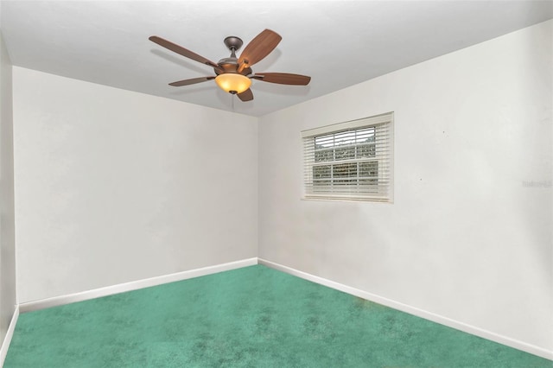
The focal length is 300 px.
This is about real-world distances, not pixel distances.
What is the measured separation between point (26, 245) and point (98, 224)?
2.10 feet

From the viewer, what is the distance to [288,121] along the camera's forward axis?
4305 millimetres

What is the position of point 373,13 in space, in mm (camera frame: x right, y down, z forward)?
(647, -1135, 2010)

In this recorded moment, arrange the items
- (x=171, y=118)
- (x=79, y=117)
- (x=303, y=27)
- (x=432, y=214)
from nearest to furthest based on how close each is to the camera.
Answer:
(x=303, y=27) < (x=432, y=214) < (x=79, y=117) < (x=171, y=118)

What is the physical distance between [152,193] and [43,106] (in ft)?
4.63

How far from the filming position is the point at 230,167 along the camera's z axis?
4.52m

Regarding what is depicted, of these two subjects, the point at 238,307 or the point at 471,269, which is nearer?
the point at 471,269

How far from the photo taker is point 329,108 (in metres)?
3.71

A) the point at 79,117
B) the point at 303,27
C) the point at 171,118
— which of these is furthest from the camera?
the point at 171,118

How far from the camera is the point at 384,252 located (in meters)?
3.11

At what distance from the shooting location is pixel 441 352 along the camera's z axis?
2.25 meters

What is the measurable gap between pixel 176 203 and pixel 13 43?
7.31 ft

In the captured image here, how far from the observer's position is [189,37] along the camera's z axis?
7.59 feet

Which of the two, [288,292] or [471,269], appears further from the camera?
[288,292]

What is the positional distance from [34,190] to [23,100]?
0.89 metres

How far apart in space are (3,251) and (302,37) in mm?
2775

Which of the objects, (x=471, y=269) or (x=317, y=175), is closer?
(x=471, y=269)

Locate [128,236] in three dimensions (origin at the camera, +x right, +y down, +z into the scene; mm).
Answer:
(-1761, 621, 3592)

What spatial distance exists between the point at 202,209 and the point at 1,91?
2.44m

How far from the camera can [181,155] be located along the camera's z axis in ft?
13.2

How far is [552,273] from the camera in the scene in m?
2.12

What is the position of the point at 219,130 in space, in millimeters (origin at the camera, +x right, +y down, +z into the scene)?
(-836, -785, 4395)

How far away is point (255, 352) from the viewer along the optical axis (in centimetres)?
224
